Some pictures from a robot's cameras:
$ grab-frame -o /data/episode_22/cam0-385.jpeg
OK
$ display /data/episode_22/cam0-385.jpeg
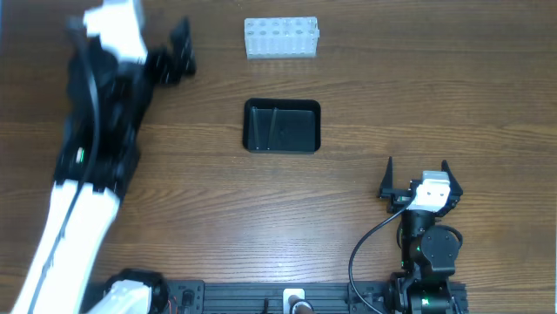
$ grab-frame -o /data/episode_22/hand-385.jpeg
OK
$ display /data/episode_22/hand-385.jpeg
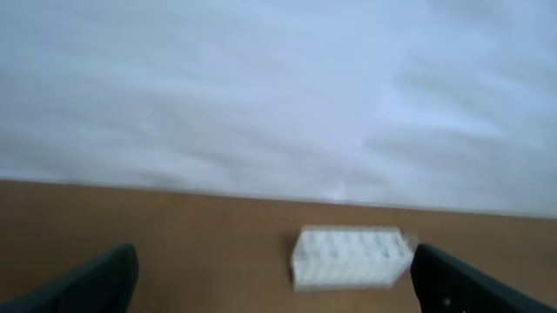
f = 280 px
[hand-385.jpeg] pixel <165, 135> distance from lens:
49cm
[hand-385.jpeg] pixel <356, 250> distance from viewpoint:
44cm
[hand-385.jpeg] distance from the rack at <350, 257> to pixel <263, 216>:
20cm
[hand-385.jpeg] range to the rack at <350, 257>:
43cm
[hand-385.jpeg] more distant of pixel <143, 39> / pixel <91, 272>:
Pixel <143, 39>
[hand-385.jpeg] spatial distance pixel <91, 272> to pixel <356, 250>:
42cm
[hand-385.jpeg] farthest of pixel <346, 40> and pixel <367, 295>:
Pixel <367, 295>
